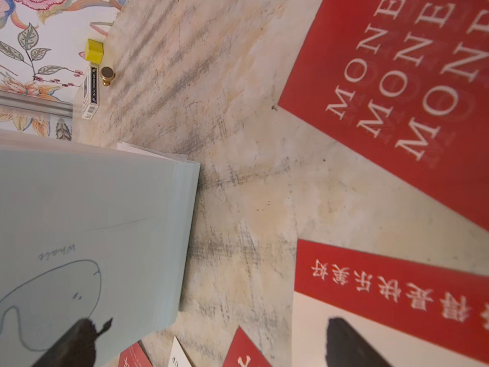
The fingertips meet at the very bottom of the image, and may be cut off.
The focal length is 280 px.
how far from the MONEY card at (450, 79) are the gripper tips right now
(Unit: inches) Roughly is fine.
6
